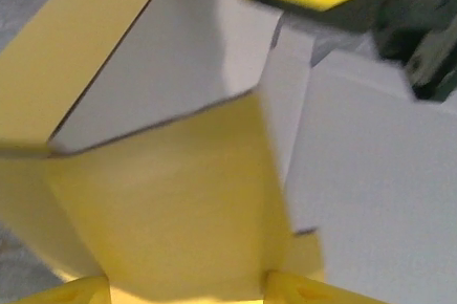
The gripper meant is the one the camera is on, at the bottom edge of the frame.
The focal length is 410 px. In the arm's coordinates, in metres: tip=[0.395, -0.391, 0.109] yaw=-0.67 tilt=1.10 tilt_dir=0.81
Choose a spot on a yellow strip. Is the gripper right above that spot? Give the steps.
Yellow strip: pixel (18, 102)
Spot straight below the gripper: (183, 296)
Error right in the picture ≈ -0.038 m
Error up in the picture ≈ 0.024 m
Picture right, in the arm's axes = (cos(yaw), sin(yaw)) = (cos(-0.67), sin(-0.67)) = (0.784, -0.621)
Picture up, in the arm's axes = (-sin(yaw), cos(yaw)) = (0.621, 0.784)
Move = error right * picture right + error up * picture up = -0.038 * (0.784, -0.621) + 0.024 * (0.621, 0.784) = (-0.015, 0.042) m
New position = tip + move = (0.395, -0.391) + (-0.015, 0.042) = (0.380, -0.349) m
Length of the move = sqrt((-0.015)^2 + 0.042^2) = 0.045 m
Lined up (within 0.02 m)? 0.045 >= 0.02, so no
